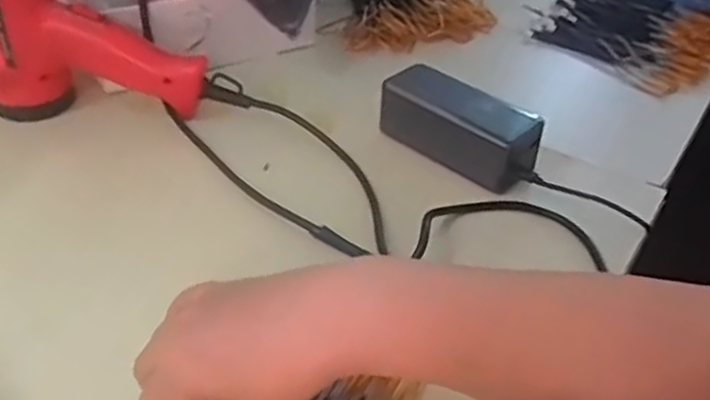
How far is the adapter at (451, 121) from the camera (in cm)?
59.7
